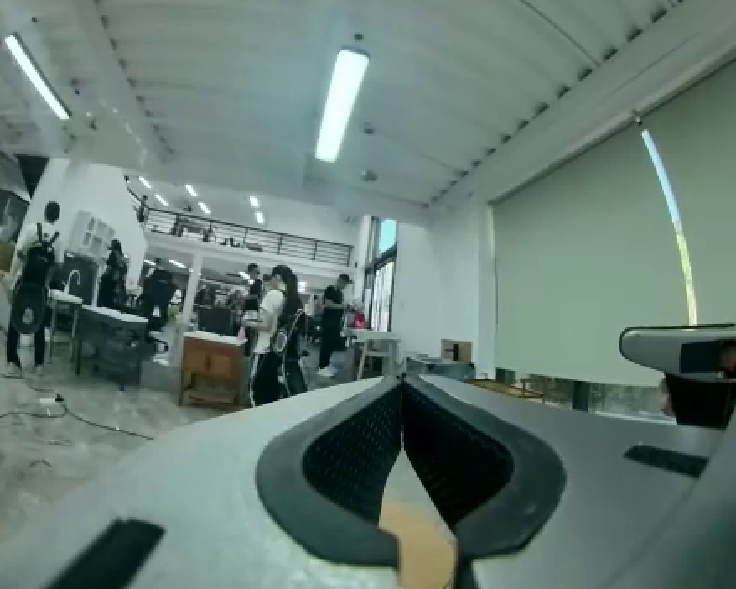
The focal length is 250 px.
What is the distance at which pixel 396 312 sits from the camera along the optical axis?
173.00 inches

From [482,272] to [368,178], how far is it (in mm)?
1490

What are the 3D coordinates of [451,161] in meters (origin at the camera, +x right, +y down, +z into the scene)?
(0.891, -1.409, 2.384)

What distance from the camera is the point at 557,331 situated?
5.625ft

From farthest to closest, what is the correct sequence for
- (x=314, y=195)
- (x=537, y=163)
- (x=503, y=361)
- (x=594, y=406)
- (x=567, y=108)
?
(x=314, y=195)
(x=503, y=361)
(x=537, y=163)
(x=594, y=406)
(x=567, y=108)

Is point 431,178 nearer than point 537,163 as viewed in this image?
No

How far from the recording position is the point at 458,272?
2762 mm

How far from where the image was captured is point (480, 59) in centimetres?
116.6

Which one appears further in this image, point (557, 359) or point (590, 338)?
point (557, 359)

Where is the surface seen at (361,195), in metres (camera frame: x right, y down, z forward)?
(-0.104, -1.323, 3.241)

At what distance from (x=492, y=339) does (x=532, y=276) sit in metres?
0.75

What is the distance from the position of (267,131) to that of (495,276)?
279.2cm

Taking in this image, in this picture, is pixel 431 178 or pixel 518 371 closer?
pixel 518 371

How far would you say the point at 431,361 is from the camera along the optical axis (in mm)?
2378

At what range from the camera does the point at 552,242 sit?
5.862ft

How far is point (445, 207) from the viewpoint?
9.933 ft

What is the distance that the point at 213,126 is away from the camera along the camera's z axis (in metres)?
2.10

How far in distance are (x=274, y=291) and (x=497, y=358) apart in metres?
2.18

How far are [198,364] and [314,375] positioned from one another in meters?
1.63

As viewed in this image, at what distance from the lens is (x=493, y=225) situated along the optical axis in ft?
8.21

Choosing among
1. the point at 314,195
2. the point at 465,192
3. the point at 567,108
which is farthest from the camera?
the point at 314,195

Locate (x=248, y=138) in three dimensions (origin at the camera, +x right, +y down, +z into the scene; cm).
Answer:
(-131.3, -160.8, 228.7)

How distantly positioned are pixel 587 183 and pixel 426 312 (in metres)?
2.41
